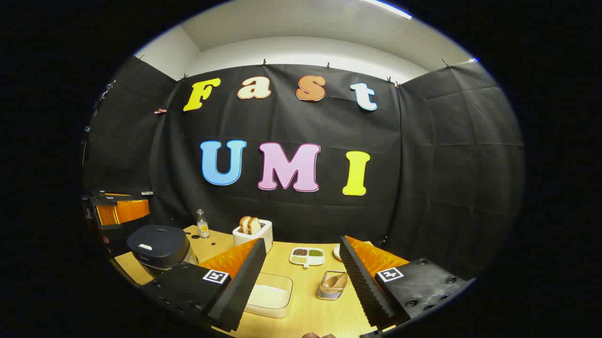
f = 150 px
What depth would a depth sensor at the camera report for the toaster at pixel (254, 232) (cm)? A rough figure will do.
approximately 56cm
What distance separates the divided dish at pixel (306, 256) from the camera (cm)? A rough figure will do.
approximately 60cm
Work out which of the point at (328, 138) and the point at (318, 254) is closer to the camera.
the point at (318, 254)
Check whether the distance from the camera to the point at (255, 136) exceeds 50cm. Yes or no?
yes
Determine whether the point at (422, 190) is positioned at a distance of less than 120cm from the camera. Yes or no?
yes
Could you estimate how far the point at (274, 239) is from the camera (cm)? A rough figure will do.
approximately 84cm
